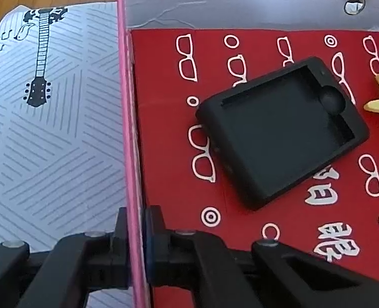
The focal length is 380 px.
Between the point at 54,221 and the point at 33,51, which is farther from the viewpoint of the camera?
the point at 33,51

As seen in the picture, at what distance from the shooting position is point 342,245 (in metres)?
0.186

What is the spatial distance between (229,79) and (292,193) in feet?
0.245

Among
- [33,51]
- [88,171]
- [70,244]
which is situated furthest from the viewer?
[33,51]

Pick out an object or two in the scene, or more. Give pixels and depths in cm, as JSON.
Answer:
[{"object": "black rubber case", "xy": [282, 132], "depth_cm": 19.4}]

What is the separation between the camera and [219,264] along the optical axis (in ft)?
0.278

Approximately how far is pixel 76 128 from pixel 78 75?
4.2 cm

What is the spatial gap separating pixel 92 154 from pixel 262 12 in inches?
5.67

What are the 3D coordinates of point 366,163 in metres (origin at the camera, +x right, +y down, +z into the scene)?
(0.108, 0.007, 0.210)

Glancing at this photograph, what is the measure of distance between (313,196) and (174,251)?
0.120 meters

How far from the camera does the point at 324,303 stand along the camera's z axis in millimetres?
68

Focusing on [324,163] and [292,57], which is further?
[292,57]

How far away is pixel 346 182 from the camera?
20.3 centimetres

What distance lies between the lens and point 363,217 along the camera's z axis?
0.195 meters

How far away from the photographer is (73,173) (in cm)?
21.1

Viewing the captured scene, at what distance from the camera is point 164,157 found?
7.48 inches

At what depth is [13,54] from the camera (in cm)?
25.0

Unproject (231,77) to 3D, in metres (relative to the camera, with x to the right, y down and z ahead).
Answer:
(0.025, -0.045, 0.216)
